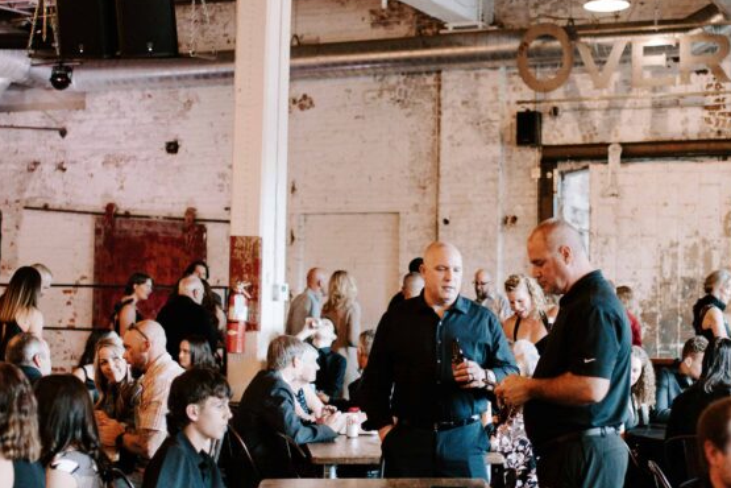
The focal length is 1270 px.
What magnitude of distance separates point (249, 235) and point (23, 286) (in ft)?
5.29

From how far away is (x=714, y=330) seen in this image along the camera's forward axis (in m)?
9.44

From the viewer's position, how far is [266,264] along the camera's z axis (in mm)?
9075

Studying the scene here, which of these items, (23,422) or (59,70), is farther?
(59,70)

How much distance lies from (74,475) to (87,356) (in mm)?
4695

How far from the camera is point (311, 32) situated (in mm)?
13311

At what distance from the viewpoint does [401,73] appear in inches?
501

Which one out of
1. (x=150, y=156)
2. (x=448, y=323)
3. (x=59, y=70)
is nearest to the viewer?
(x=448, y=323)

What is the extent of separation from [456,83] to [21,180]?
5547 millimetres

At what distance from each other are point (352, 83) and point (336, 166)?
86 cm

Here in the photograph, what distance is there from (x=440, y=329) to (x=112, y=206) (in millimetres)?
9404

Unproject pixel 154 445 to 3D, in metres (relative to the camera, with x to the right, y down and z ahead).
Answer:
(-1.01, 0.96, 6.17)

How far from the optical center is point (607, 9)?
10230 millimetres

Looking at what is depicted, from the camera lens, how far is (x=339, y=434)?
23.3 ft

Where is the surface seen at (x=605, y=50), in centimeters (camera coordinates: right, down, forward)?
(226, -182, 1184)

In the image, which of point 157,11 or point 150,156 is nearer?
point 157,11

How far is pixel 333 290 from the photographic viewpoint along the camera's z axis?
10.7m

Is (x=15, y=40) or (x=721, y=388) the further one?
(x=15, y=40)

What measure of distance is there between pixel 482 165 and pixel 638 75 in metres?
2.02

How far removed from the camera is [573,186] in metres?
12.1

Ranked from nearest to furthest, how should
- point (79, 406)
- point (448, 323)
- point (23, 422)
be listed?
point (23, 422) → point (79, 406) → point (448, 323)

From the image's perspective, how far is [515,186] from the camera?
40.3ft

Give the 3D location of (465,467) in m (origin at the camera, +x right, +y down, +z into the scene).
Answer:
(0.44, 0.97, 5.50)
